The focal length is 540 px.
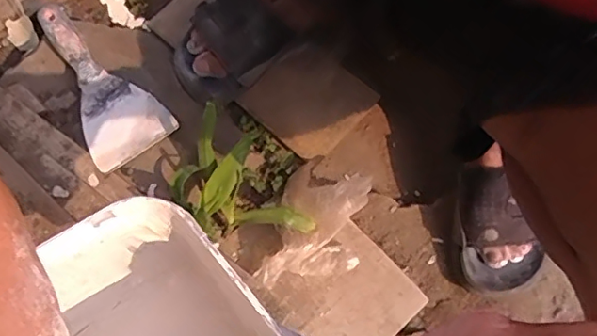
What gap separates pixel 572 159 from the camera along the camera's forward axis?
1.110ft

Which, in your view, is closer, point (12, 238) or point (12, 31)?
point (12, 238)

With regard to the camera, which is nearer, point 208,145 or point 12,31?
point 208,145

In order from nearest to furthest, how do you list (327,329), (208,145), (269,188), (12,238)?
(12,238) → (208,145) → (327,329) → (269,188)

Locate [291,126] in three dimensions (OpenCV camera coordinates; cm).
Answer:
(-0.9, -5.1, 67.4)

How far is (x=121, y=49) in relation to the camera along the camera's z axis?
0.657m

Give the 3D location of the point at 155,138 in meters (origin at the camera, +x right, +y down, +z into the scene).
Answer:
(-0.156, -0.032, 0.595)

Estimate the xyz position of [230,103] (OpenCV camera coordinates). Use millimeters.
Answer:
(-85, -81, 677)

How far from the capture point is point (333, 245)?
2.028 ft

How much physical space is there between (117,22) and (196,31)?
0.135m

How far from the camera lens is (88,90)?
597 millimetres

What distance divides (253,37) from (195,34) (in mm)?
81

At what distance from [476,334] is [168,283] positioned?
0.178 metres

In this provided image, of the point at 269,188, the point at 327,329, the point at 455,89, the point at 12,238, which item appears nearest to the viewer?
the point at 12,238

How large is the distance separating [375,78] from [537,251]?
29.7cm

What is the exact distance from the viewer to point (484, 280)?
0.610 meters

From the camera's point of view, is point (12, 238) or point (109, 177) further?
point (109, 177)

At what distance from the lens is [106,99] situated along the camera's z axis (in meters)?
0.599

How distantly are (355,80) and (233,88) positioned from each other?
15.5cm

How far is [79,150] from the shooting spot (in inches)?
23.32

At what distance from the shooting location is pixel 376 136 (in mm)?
699

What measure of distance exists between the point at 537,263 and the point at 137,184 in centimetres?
45.2

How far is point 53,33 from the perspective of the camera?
1.962 feet
